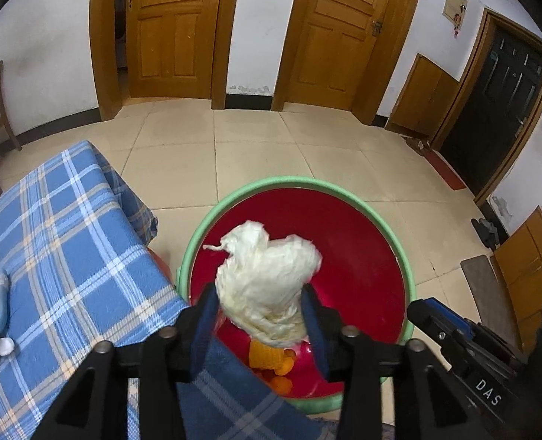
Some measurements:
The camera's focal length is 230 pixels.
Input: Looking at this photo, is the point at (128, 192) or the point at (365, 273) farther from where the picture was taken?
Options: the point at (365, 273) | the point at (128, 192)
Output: the point at (128, 192)
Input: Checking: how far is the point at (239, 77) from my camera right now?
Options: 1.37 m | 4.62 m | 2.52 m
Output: 1.37 m
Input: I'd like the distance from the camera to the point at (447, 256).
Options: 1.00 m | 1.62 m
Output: 1.00 m
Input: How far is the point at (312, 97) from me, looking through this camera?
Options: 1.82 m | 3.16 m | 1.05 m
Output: 1.82 m
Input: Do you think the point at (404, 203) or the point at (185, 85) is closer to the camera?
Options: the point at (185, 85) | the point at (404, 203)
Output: the point at (404, 203)
